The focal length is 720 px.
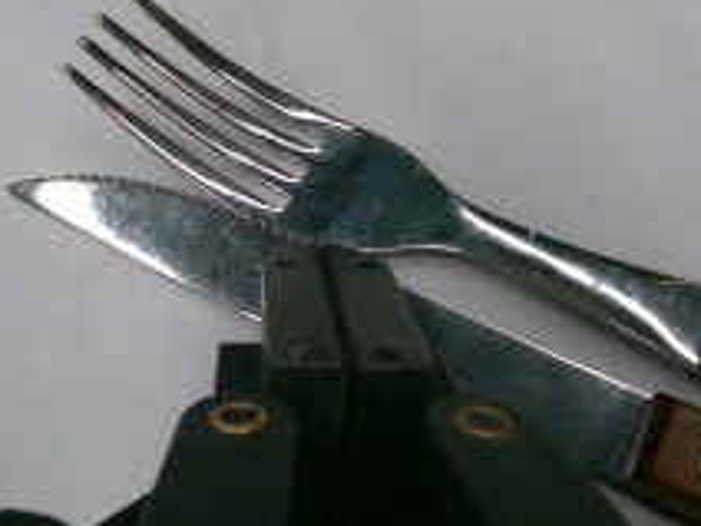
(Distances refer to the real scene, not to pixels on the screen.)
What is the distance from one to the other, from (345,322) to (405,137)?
0.05 metres

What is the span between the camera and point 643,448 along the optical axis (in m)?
0.10

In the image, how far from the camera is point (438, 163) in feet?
0.41

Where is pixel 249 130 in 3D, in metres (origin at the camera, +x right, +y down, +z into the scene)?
(-0.018, -0.023, 0.125)

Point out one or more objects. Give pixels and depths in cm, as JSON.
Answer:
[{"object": "serrated knife", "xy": [157, 223], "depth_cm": 11.8}, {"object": "fork", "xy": [342, 173], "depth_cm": 12.2}]

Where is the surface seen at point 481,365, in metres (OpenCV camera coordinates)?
(0.016, 0.013, 0.095)

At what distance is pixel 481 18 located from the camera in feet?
0.44

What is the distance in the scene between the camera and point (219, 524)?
0.05 metres

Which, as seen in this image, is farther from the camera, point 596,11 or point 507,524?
point 596,11

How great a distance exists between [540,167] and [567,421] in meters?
0.04

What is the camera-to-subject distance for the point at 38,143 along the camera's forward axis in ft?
0.41

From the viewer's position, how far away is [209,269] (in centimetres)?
11.4

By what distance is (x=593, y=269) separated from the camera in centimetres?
11.5

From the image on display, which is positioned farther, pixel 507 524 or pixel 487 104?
pixel 487 104

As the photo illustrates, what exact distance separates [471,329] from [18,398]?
0.227ft

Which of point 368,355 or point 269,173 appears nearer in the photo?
point 368,355

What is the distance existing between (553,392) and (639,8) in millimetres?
76

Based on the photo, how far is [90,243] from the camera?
11.7 cm
